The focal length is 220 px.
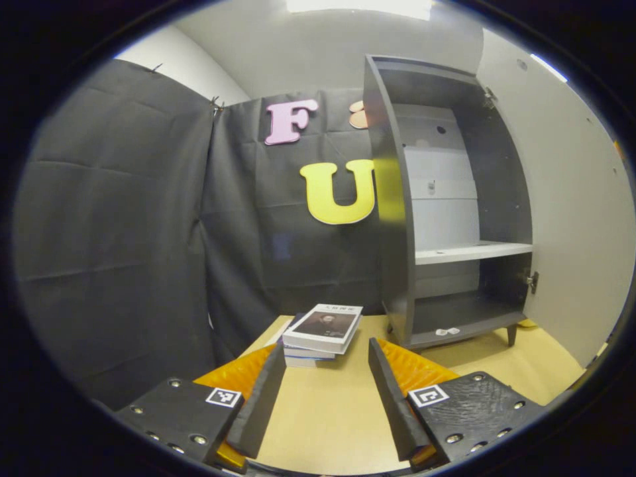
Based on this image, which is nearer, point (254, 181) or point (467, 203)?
point (467, 203)

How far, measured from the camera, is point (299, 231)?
3.318 feet

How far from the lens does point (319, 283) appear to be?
39.27 inches

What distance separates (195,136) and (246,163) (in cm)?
43.4

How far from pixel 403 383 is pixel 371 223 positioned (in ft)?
2.993

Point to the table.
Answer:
(326, 424)

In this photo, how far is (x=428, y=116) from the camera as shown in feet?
1.816

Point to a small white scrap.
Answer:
[444, 332]

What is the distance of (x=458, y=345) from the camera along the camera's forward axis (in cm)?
41.1

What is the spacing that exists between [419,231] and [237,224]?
86.2cm

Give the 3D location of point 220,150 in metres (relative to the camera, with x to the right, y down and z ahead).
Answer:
(-0.574, -0.592, 1.052)

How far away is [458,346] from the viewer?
0.405 metres

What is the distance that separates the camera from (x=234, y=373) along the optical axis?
98 mm

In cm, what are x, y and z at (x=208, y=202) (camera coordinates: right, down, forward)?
(-61.8, -23.2, 106.2)

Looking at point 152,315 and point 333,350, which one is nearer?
point 333,350

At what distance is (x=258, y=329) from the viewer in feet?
3.420

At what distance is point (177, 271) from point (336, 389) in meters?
0.902

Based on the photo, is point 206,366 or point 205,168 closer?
point 206,366

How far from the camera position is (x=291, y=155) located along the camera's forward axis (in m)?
1.036
